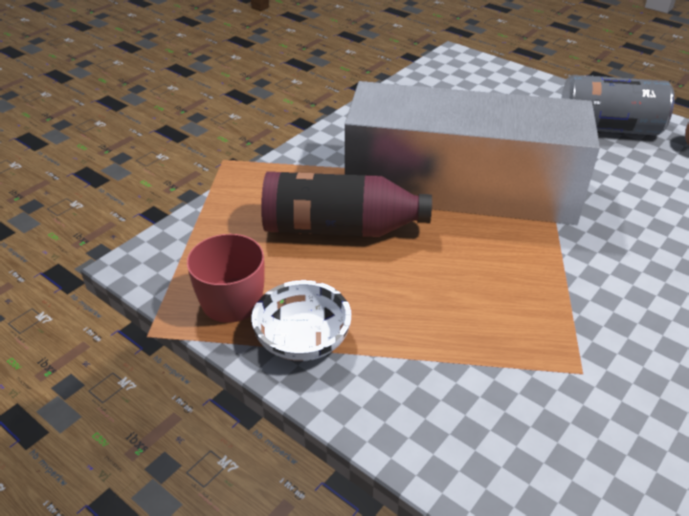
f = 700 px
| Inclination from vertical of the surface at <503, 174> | 0° |
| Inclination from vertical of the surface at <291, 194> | 53° |
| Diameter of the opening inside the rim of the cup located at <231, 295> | 66 millimetres |
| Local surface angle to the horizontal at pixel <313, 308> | 41° |
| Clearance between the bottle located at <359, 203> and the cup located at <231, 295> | 52 millimetres |
